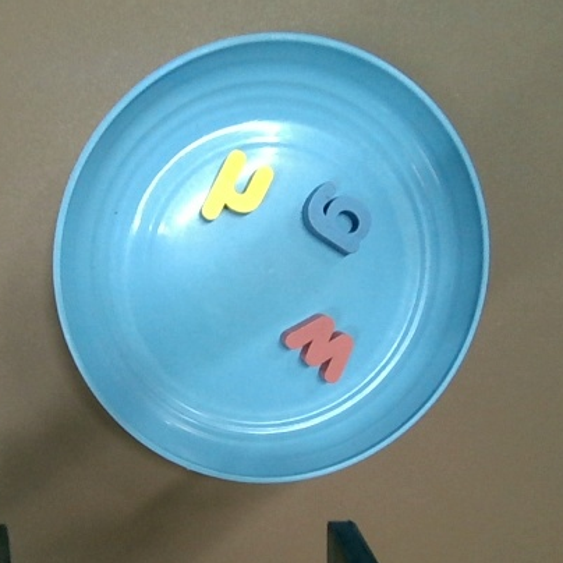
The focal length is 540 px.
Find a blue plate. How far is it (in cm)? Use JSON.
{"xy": [91, 346], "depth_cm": 23.7}
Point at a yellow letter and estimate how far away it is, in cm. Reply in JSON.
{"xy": [237, 187], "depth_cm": 24.6}
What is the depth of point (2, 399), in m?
0.25
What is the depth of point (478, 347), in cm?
28.4
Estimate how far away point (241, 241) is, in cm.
25.3
